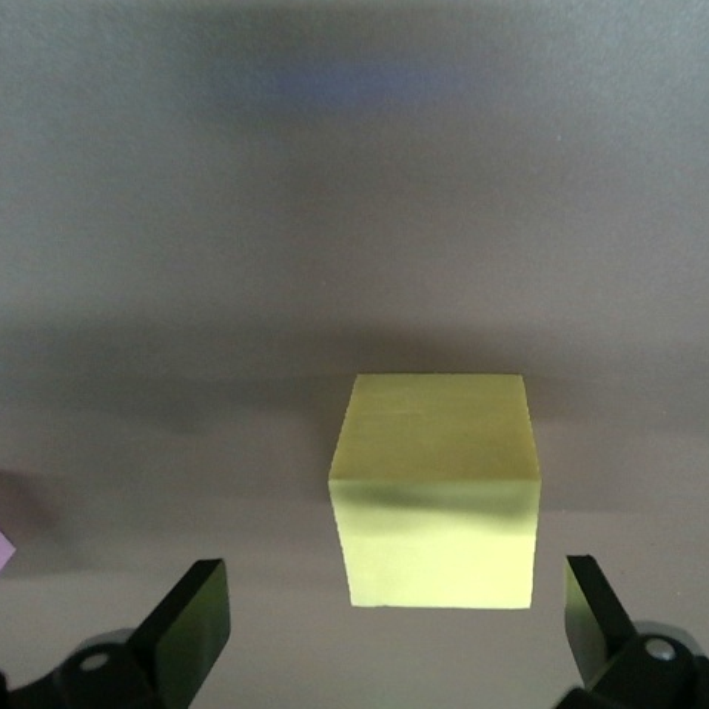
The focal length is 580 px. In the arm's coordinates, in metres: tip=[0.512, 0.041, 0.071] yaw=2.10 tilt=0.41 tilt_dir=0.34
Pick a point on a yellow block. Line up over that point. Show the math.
Yellow block: pixel (435, 487)
Spot straight below the gripper: (403, 526)
Offset right in the picture ~ 0.010 m
Offset up in the picture ~ 0.016 m
Picture right, in the arm's axes = (cos(yaw), sin(yaw)) = (cos(2.10), sin(2.10)) = (-0.505, 0.863)
Picture up, in the arm's axes = (-sin(yaw), cos(yaw)) = (-0.863, -0.505)
Move = offset right * picture right + offset up * picture up = 0.010 * (-0.505, 0.863) + 0.016 * (-0.863, -0.505) = (-0.019, 0.001) m
New position = tip + move = (0.512, 0.041) + (-0.019, 0.001) = (0.493, 0.042) m
Distance to move = sqrt((-0.019)**2 + 0.001**2) = 0.019 m
Lined up before moving (within 0.02 m)? 0.019 < 0.02, so yes
